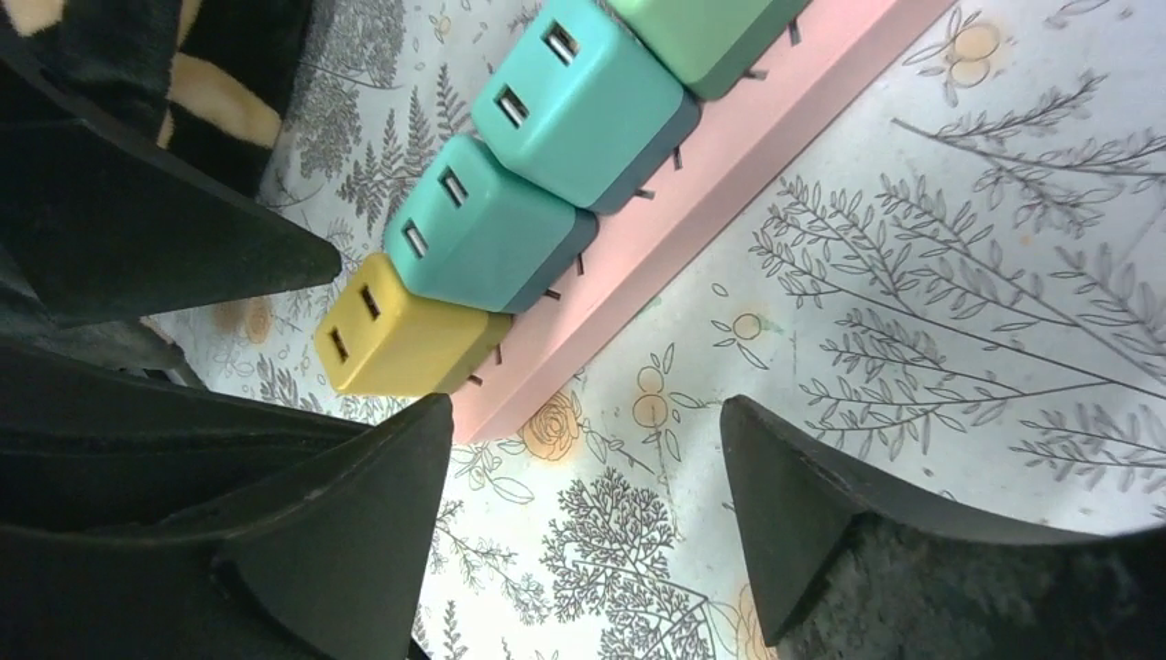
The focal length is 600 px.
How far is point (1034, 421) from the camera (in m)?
0.14
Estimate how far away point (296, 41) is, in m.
0.33
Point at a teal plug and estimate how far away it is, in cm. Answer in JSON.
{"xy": [585, 113], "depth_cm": 13.7}
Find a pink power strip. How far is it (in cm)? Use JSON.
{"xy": [766, 120], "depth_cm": 15.3}
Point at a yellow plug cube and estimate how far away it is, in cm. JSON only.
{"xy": [402, 344], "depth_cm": 16.6}
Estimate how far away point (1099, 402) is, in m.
0.13
